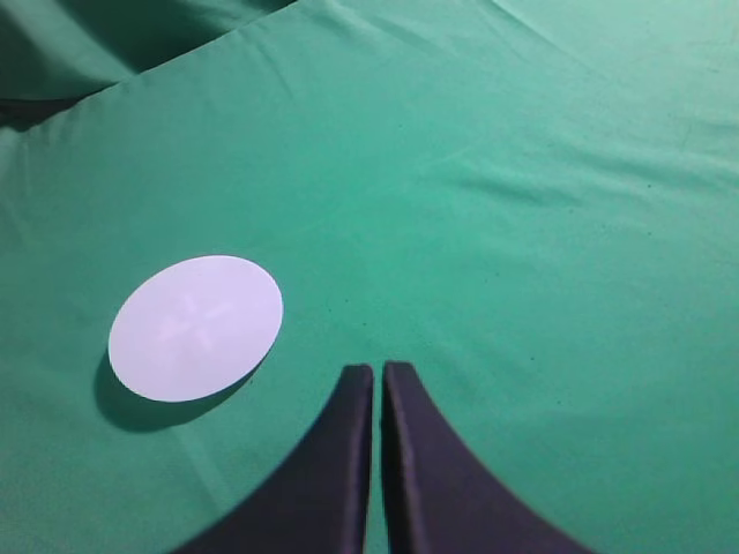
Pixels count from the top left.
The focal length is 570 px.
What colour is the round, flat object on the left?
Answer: Pale lilac, almost white
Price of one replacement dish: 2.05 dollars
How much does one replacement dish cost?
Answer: One replacement dish costs 2.05 dollars.
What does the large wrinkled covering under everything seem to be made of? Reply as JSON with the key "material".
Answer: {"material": "fabric"}
The plate seen at (194,329): how wide? Report lengths in cm. Answer in JSON.
Answer: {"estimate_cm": 11.7}
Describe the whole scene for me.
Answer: A green cloth with a few creases fills almost the whole view. A pale, round, plate-like object sits on it towards the left. Two dark gripper fingers reach in from the bottom edge, close together.
